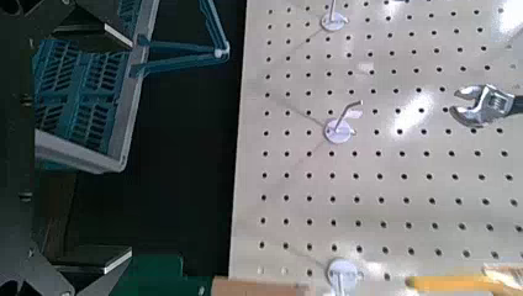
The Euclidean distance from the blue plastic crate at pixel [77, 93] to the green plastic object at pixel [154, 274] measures 0.24 meters.
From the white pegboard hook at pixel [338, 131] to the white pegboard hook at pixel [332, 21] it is 0.17 meters.
